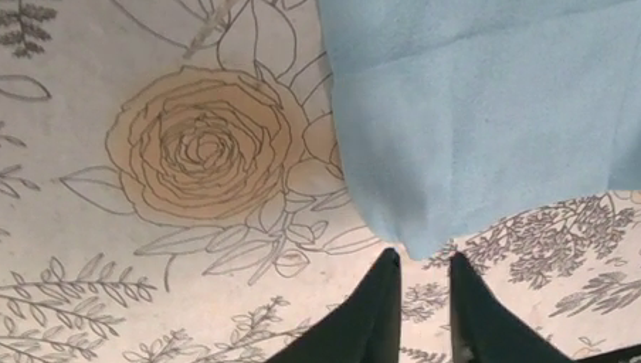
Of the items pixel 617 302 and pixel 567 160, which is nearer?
pixel 567 160

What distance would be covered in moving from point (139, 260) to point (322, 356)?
76 mm

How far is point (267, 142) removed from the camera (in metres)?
0.139

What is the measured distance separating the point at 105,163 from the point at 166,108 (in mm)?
17

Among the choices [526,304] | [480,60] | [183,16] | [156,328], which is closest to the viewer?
[183,16]

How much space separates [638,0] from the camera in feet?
0.463

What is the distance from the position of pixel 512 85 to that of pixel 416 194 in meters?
0.037

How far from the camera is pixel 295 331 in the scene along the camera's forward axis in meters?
0.180

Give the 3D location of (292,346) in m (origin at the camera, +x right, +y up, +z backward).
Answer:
(-0.004, -0.024, -0.092)

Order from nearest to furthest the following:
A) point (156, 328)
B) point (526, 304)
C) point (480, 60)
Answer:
point (480, 60) < point (156, 328) < point (526, 304)

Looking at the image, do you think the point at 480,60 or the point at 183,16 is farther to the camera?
the point at 480,60

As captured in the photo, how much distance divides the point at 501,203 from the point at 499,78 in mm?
42

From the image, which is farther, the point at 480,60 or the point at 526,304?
the point at 526,304

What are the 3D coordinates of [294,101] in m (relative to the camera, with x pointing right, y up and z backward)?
(-0.005, 0.017, -0.135)

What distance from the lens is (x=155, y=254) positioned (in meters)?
0.149

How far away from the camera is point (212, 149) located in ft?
0.448

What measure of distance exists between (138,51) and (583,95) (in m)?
0.109

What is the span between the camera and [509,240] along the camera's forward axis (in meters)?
0.183

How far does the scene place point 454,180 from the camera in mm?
160

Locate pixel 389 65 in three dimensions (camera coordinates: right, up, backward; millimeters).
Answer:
(16, 26, -135)

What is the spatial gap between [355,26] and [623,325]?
190 millimetres

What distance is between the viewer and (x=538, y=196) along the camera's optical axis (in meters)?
0.175

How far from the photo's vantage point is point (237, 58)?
0.411 feet
